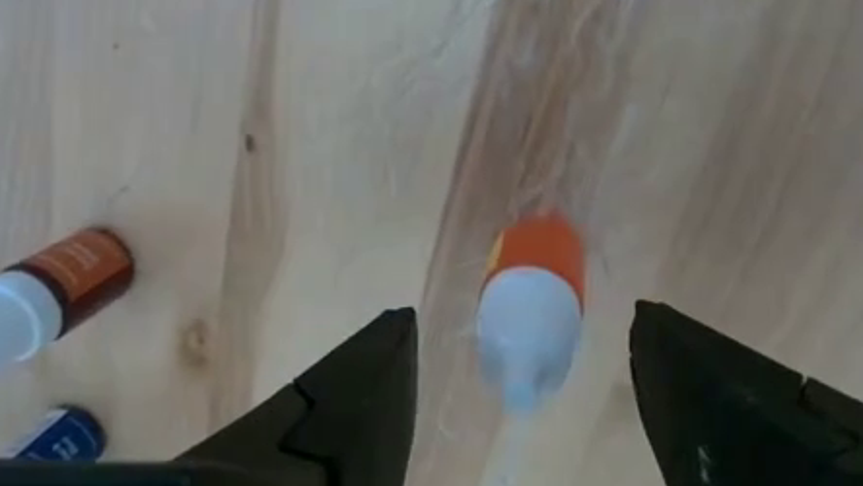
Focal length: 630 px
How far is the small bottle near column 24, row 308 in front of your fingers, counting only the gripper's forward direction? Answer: 10 mm forward.
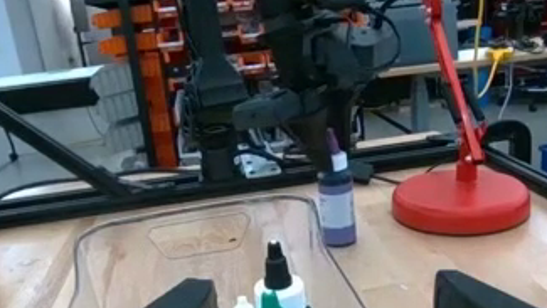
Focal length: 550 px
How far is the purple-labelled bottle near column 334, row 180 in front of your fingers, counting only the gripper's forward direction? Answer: 415 mm forward.
